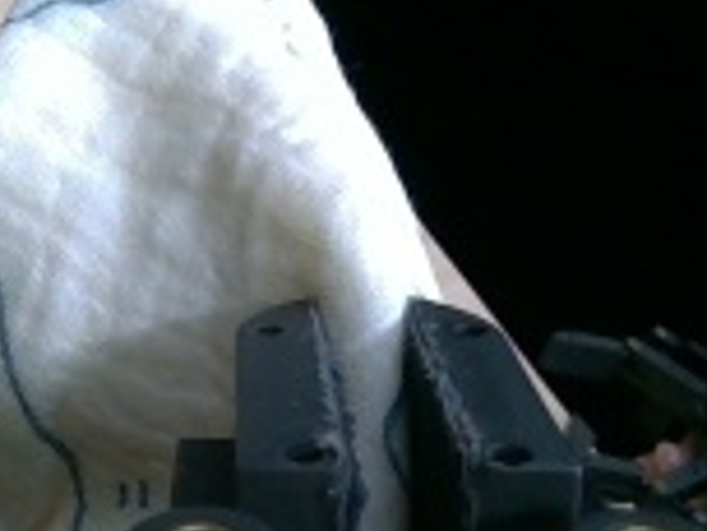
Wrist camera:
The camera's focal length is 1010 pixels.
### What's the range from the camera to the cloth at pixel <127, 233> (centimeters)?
10.3 centimeters

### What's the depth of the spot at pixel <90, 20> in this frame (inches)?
4.3 inches

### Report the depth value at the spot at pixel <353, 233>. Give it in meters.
0.099 meters

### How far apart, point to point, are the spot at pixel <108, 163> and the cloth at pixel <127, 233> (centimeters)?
0.8 centimeters

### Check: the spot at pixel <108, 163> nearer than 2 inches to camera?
nope

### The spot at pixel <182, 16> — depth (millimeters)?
109 millimeters

